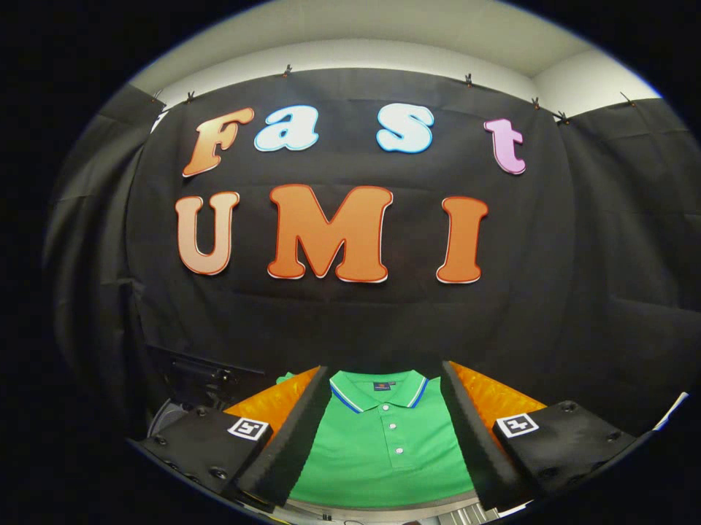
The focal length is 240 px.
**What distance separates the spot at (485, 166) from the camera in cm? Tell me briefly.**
Looks like 70.0 centimetres.

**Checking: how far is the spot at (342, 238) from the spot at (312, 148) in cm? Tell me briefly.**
I'd say 38.2 centimetres.

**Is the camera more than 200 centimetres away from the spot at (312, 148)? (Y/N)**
N.

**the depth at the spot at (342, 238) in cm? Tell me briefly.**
74.4 centimetres, roughly.

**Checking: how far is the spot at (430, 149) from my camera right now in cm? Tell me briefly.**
The camera is 70.5 centimetres from the spot at (430, 149).

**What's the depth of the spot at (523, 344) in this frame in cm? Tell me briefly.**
74.3 centimetres or so.

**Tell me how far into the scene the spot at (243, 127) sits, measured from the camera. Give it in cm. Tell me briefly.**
That's 71.0 centimetres.

